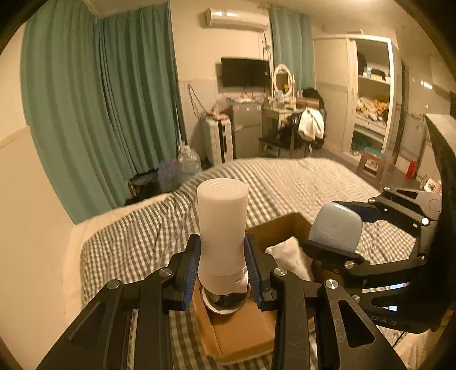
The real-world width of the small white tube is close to 0.029 m.
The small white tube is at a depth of 0.097 m.
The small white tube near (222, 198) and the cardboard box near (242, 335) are 0.263 m apart.
